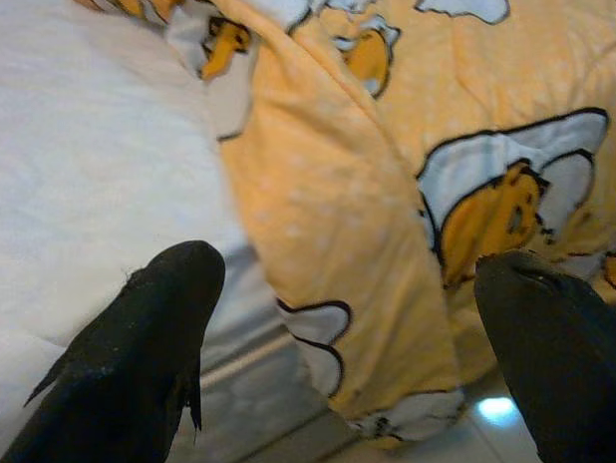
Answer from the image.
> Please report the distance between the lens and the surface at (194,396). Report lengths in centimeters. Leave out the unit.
8.8
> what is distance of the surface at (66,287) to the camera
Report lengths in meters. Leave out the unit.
0.334
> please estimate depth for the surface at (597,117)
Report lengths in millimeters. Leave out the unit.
411
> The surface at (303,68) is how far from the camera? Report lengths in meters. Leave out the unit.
0.337
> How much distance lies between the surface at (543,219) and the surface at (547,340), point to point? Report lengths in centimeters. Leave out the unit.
41.7
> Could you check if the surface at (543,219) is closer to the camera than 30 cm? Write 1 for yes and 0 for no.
0
